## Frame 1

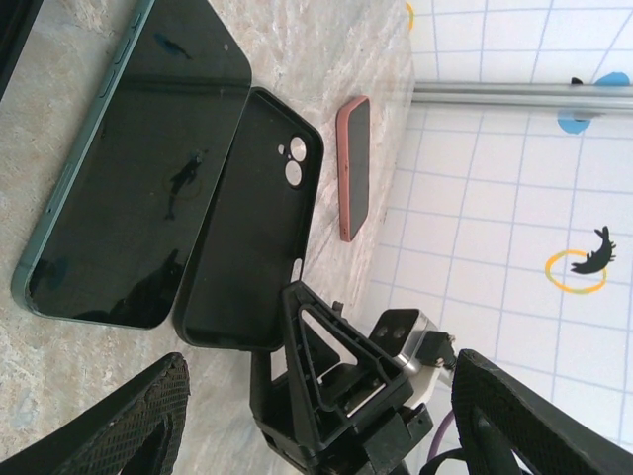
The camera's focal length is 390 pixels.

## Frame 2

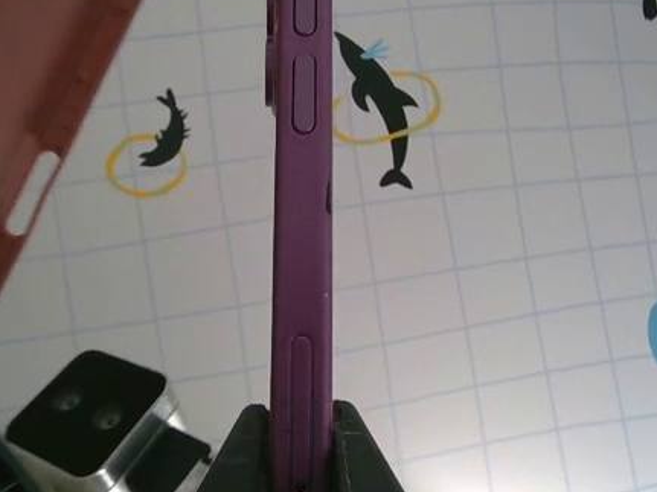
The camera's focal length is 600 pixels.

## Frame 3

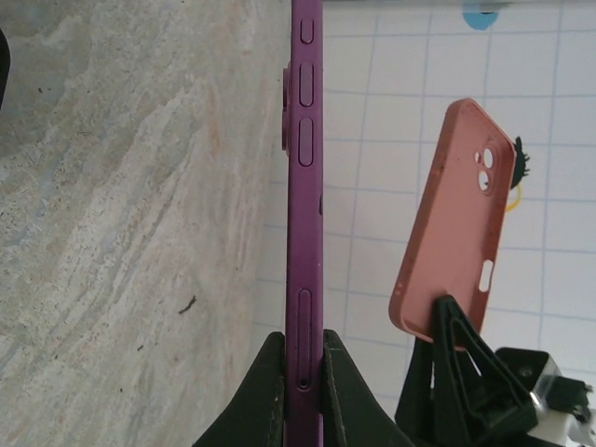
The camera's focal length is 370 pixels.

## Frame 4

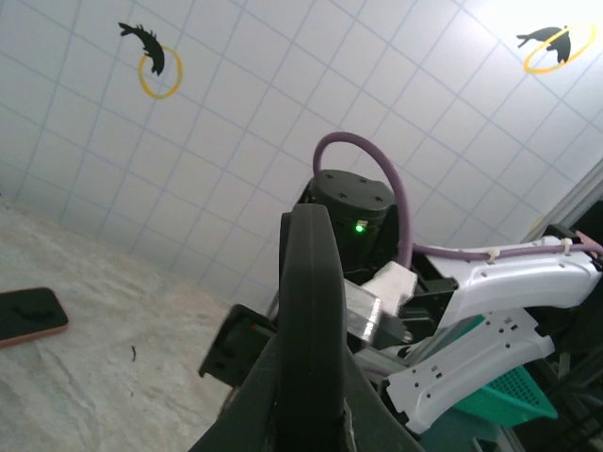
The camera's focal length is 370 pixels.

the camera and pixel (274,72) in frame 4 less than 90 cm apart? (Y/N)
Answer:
Y
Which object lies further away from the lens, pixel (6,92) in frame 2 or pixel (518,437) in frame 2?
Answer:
pixel (518,437) in frame 2
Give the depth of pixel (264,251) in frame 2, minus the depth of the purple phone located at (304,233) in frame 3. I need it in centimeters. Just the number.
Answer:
54.7
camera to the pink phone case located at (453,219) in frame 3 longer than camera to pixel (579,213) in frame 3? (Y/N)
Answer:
N
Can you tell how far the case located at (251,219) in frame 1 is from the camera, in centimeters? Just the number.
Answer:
23.5
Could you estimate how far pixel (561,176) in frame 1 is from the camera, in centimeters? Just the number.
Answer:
62.8
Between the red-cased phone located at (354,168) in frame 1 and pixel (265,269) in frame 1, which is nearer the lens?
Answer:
pixel (265,269) in frame 1
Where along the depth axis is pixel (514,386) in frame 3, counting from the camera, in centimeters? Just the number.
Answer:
21.4
